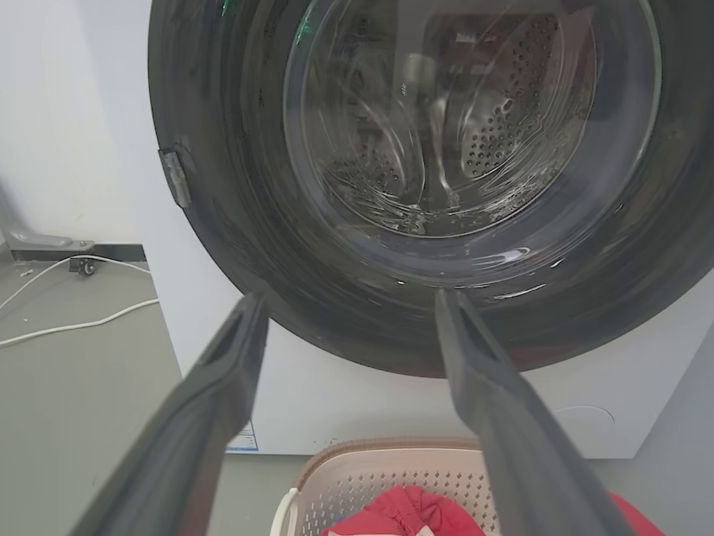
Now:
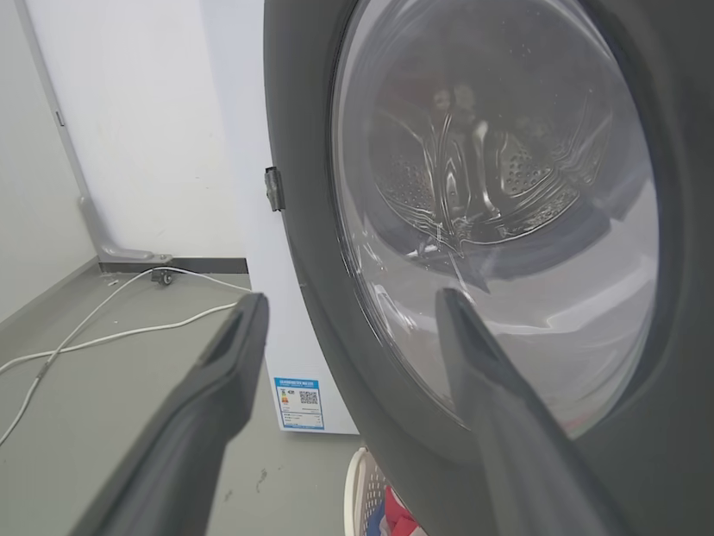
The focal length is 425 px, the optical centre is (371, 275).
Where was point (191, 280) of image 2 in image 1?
[117, 270]
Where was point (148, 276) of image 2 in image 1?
[66, 266]
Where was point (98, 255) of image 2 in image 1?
[7, 242]
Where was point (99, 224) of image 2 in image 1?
[7, 206]
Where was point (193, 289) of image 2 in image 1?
[119, 280]
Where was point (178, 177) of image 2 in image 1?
[97, 152]
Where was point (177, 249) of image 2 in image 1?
[99, 235]
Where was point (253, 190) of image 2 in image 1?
[153, 177]
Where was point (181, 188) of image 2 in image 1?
[101, 165]
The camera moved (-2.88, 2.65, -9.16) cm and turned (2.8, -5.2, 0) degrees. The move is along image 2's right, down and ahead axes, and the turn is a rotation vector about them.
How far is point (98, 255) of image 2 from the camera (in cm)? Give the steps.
In image 1: (7, 242)
Lens distortion: too large to triangulate
Depth by eye ≈ 123.1 cm
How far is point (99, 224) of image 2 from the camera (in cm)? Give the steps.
In image 1: (7, 206)
Lens distortion: too large to triangulate
Depth by eye ≈ 121.1 cm
